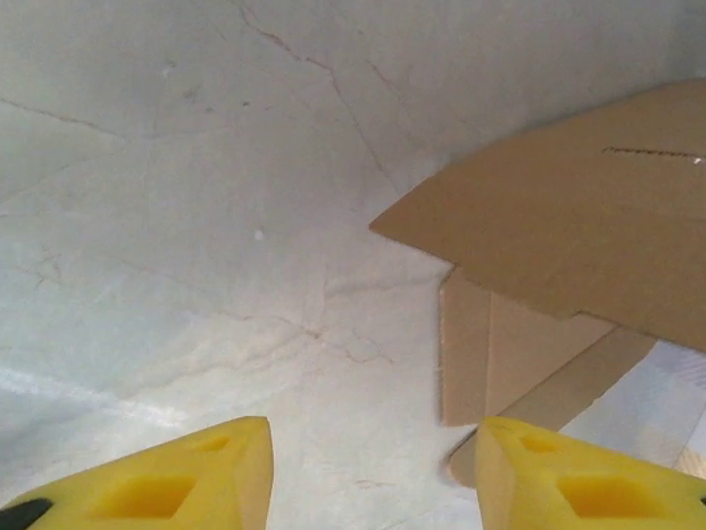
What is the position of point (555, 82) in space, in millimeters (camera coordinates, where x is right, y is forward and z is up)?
(101, 255, 91)

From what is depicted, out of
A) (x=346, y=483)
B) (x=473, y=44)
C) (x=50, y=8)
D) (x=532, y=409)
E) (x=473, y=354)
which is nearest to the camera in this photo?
(x=50, y=8)

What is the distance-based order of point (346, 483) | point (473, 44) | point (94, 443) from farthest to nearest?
point (346, 483) → point (473, 44) → point (94, 443)

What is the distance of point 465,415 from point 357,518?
0.082 meters

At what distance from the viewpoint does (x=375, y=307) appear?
23.1 centimetres

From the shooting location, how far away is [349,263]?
8.39 inches

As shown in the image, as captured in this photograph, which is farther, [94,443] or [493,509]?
[94,443]

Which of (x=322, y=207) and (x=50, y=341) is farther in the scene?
(x=322, y=207)

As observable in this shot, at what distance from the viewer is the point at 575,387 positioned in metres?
0.371

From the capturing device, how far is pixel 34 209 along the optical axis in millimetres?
139

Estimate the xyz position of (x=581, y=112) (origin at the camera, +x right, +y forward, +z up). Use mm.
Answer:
(124, 278, 83)

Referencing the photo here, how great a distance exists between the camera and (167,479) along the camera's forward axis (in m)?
0.073

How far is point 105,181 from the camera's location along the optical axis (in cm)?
14.7

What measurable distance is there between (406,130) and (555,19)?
0.333 feet

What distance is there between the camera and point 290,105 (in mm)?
173

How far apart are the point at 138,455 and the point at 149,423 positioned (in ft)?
0.381

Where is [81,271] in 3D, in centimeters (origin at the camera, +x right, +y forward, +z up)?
(-7.7, 15.2, -0.2)

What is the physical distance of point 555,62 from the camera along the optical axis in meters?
0.250

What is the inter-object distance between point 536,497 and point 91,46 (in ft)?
0.462

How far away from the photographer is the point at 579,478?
71 millimetres

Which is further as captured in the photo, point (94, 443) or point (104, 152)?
point (94, 443)

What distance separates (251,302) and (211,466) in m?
0.118

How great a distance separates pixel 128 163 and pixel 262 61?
51 millimetres
